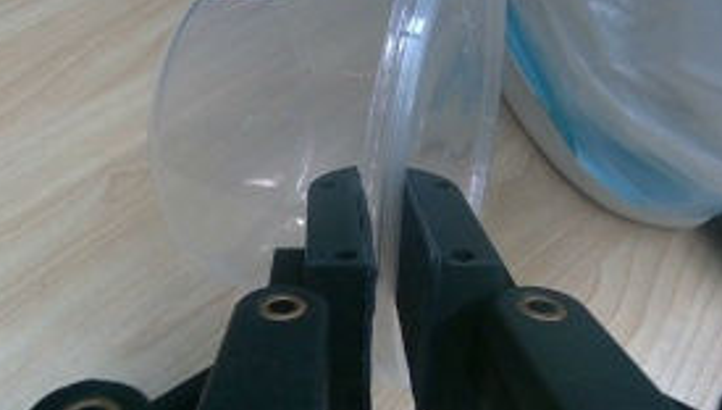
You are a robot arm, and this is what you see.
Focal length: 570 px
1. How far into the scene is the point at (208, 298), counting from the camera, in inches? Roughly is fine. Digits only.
8
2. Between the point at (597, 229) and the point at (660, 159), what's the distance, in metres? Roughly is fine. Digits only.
0.05
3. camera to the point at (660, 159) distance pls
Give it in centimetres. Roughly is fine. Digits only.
20
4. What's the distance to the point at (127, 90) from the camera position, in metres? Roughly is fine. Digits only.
0.25
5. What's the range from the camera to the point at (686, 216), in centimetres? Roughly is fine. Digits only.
23
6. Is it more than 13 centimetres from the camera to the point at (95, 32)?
yes
